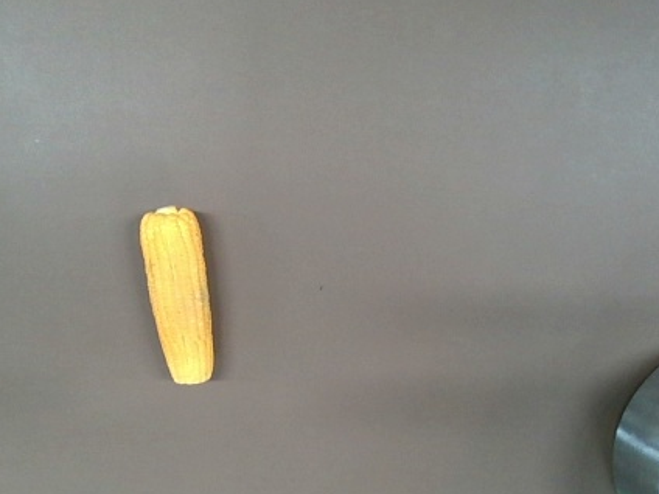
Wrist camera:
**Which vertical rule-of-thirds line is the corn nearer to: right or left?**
left

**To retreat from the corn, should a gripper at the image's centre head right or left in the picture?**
right

